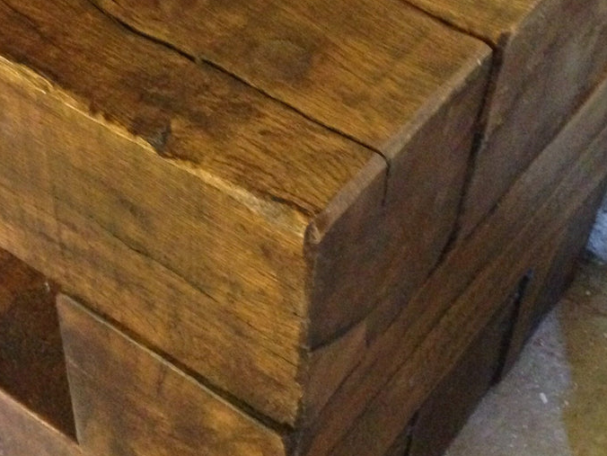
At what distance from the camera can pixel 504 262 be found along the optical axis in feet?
3.46

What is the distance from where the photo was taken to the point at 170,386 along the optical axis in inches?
31.4

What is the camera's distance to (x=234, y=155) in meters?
0.65

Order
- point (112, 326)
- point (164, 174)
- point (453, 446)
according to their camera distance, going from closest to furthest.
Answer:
point (164, 174) < point (112, 326) < point (453, 446)

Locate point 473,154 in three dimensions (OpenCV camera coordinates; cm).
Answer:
(12, -5, 80)

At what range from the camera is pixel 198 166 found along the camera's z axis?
0.64m

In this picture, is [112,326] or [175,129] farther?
[112,326]

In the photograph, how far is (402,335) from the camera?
0.89m

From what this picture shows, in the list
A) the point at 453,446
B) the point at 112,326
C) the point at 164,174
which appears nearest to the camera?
the point at 164,174

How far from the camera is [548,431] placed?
1.30 metres

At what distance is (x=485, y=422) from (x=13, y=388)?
552 mm

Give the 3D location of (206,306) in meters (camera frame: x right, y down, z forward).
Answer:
(-0.06, 0.05, 0.72)

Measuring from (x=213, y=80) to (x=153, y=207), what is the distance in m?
0.09

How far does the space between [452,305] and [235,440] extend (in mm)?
269

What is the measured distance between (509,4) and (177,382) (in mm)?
345

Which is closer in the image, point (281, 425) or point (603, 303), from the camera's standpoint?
point (281, 425)

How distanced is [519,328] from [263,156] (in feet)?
2.25

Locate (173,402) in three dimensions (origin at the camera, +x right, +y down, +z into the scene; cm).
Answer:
(-9, 13, 81)

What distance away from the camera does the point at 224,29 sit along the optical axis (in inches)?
28.3

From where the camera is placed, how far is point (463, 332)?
1045mm

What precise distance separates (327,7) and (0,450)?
0.61m

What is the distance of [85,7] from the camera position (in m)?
0.73

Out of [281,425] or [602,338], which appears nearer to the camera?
[281,425]
